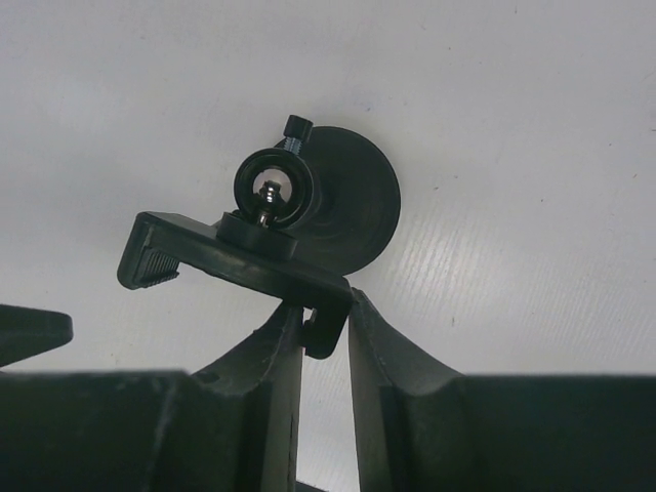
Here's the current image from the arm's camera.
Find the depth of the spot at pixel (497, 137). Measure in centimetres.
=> approximately 28.6 cm
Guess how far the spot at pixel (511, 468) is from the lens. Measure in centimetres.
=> approximately 3.0 cm
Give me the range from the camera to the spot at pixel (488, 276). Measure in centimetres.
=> approximately 29.5 cm
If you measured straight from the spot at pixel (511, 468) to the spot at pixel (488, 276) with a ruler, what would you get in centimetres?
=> approximately 28.4 cm
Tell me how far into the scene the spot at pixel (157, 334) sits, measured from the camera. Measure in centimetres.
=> approximately 32.3 cm
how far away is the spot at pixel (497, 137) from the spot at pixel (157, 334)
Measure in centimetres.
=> approximately 30.3 cm
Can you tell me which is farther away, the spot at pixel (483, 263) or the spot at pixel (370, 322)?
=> the spot at pixel (483, 263)
